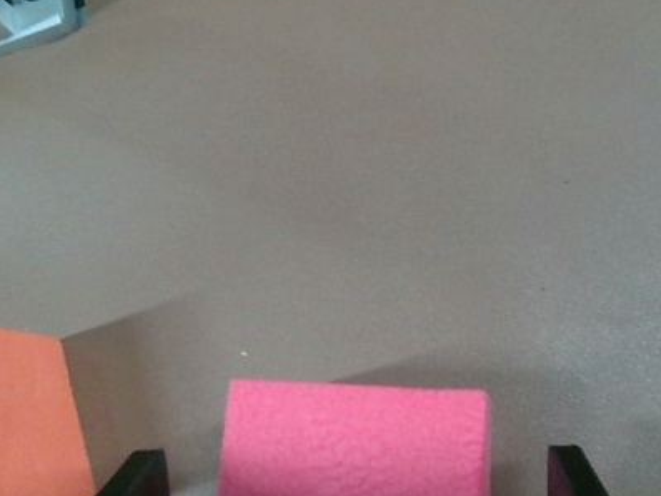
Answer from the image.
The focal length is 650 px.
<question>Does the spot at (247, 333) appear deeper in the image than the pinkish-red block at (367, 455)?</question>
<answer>yep</answer>
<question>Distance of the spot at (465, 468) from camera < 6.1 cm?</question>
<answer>nope</answer>
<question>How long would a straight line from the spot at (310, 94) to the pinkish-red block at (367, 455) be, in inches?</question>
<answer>5.6 in</answer>
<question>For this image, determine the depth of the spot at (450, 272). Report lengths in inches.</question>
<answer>8.2 in</answer>
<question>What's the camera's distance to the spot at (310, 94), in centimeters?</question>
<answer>24.0 cm</answer>
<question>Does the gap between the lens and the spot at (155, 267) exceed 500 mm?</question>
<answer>nope</answer>
